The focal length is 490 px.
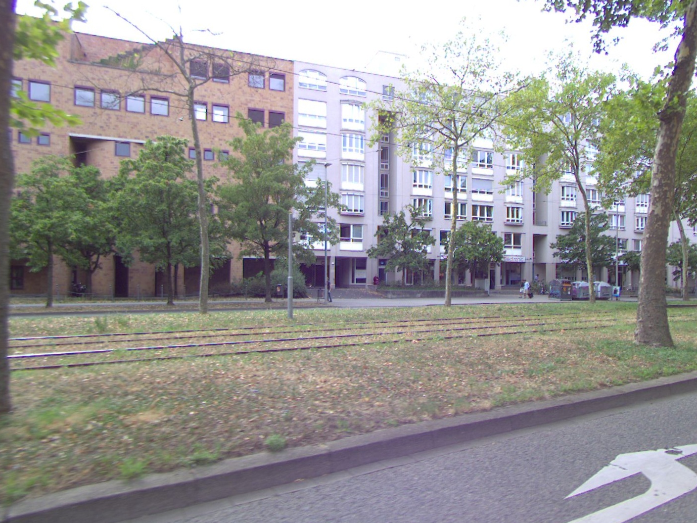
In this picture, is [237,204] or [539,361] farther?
[237,204]

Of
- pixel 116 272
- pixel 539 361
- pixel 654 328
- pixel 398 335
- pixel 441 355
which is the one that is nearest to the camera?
pixel 539 361

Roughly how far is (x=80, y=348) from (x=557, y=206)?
174 ft

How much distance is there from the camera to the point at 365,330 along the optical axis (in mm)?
12033

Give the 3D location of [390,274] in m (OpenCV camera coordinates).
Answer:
(4.27, 1.25, 49.65)

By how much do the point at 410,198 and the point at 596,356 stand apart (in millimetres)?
41105

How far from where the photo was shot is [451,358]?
23.7ft

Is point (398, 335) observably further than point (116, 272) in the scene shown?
No

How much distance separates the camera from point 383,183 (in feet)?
163

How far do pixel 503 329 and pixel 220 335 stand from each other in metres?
6.91

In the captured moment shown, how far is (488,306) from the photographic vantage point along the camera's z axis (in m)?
20.2

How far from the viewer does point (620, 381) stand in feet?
19.7

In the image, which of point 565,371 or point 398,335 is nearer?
point 565,371

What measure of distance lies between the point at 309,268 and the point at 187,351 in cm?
5159

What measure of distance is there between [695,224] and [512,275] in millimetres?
27441

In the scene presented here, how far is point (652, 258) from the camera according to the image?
9.11 meters

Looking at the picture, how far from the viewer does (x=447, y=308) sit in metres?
19.2

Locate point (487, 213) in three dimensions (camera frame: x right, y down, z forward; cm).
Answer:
(1481, -492, 5137)

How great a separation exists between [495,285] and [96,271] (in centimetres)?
3676

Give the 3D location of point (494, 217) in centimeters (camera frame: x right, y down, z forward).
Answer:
(1543, -440, 5095)

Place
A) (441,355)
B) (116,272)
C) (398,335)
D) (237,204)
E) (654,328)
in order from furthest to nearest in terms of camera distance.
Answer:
(116,272), (237,204), (398,335), (654,328), (441,355)

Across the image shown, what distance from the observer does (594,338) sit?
369 inches

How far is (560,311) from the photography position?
18.1 m
